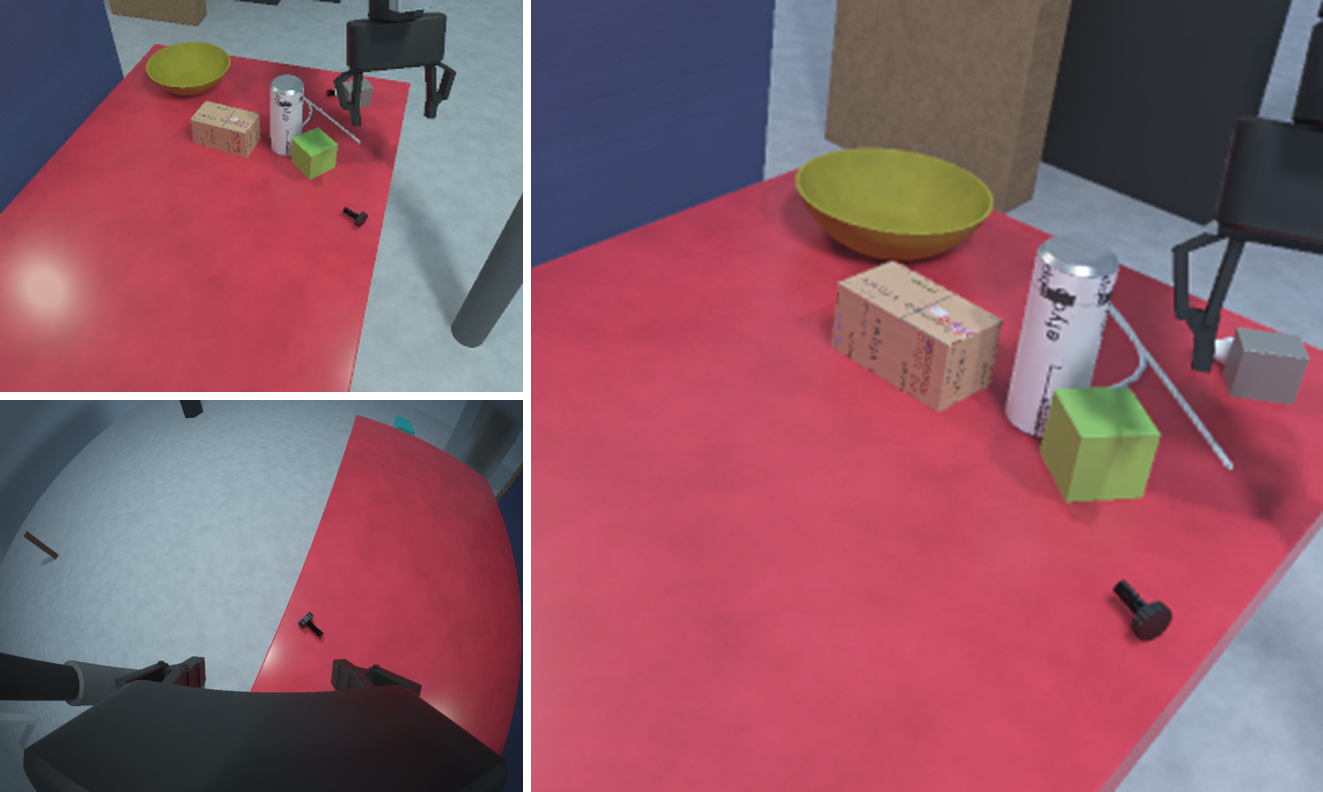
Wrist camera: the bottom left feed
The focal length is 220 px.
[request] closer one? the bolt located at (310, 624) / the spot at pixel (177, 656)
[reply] the bolt located at (310, 624)
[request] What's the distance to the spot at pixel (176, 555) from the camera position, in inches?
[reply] roughly 46.1 in
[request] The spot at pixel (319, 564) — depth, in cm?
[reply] roughly 33.0 cm
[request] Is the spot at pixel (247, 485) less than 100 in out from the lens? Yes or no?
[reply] yes
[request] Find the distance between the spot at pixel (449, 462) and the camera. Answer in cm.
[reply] roughly 43.2 cm
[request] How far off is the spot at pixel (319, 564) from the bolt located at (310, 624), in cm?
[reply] roughly 10.2 cm
